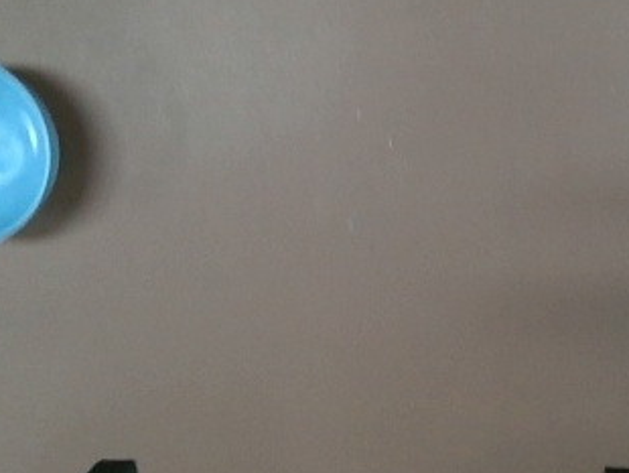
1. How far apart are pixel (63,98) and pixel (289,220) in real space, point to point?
Pixel (289,220) lies at a distance from pixel (63,98) of about 7.8in.
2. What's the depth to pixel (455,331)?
Pixel (455,331) is at a depth of 24.3in.
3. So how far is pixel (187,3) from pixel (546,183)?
The estimated distance from pixel (546,183) to pixel (187,3) is 12.1in.
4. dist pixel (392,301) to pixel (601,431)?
Going straight from pixel (392,301) to pixel (601,431) covers 7.8in.
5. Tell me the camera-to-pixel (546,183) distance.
The depth of pixel (546,183) is 23.2in.
